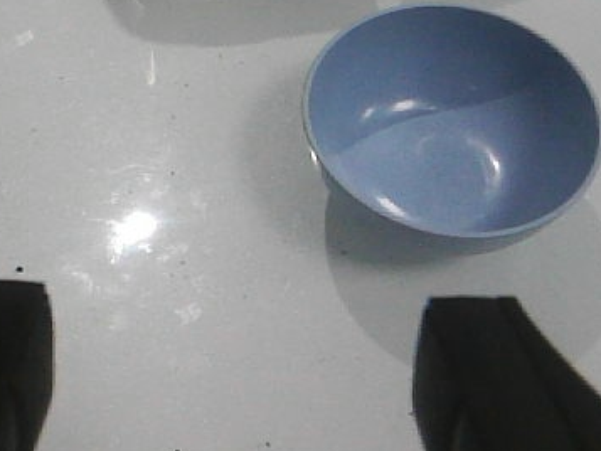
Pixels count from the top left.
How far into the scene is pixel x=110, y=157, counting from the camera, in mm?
Depth: 427 millimeters.
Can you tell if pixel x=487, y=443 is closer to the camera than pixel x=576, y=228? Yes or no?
yes
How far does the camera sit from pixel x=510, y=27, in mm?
Close to 412 millimeters.
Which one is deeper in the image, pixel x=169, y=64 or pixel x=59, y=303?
Pixel x=169, y=64 is further away.
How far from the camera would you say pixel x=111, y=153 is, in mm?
The camera is 428 millimeters from pixel x=111, y=153.
